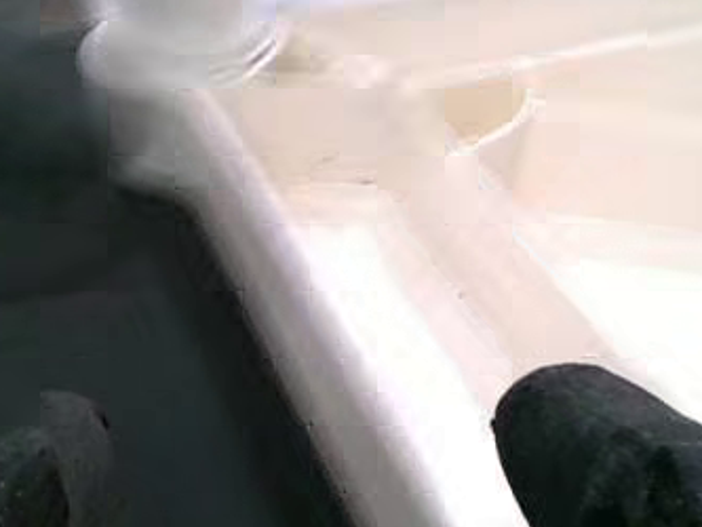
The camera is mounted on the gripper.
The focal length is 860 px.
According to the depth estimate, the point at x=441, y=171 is 21.9 cm from the camera.
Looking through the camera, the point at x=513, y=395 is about 10.4 cm away.
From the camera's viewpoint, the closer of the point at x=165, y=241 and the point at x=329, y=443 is the point at x=329, y=443.
